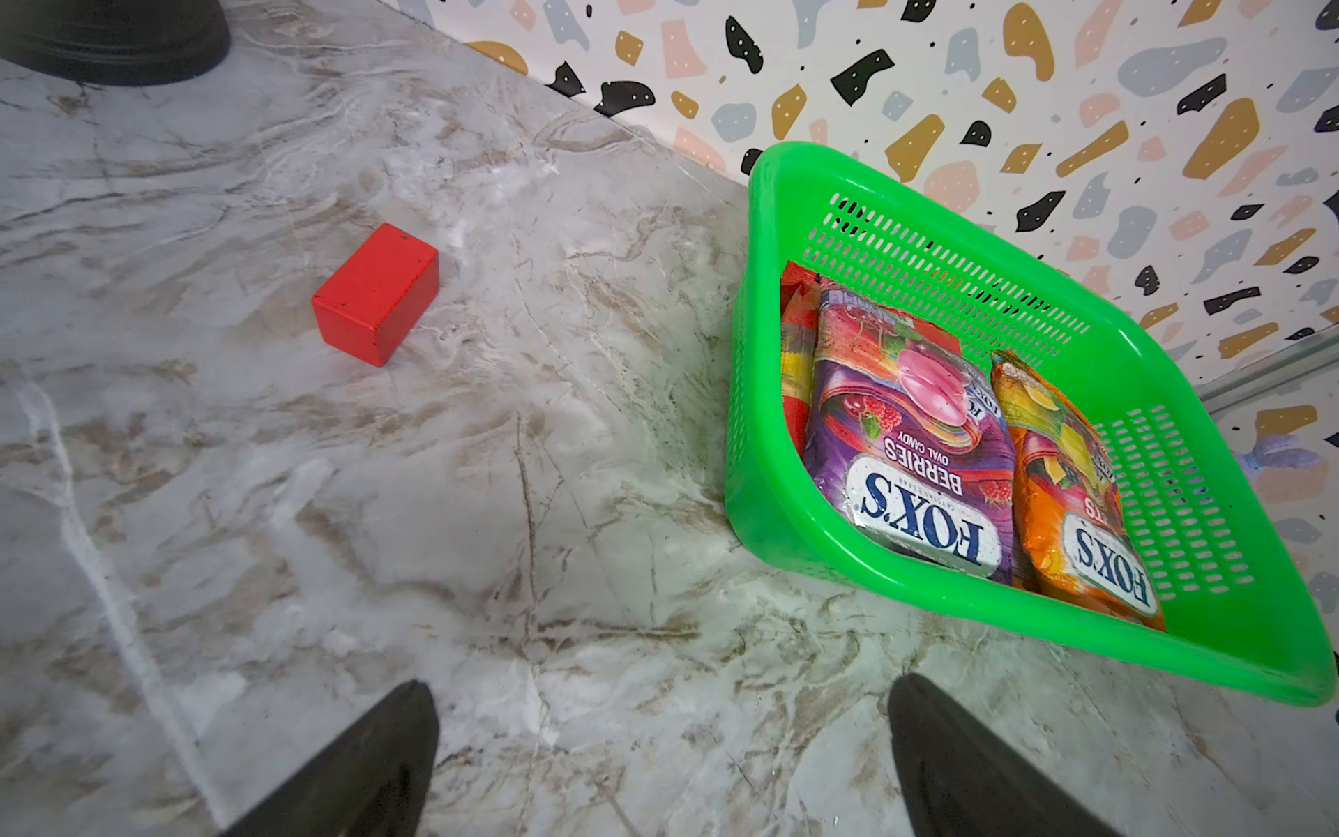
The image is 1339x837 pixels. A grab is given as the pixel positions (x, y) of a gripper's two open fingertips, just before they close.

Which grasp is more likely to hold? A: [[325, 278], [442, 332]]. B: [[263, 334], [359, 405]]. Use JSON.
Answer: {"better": "A", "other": "misses"}

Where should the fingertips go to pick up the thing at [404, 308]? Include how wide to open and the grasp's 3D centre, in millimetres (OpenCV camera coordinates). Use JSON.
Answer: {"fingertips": [[306, 295], [429, 354]], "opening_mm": 60, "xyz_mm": [-142, -50, 228]}

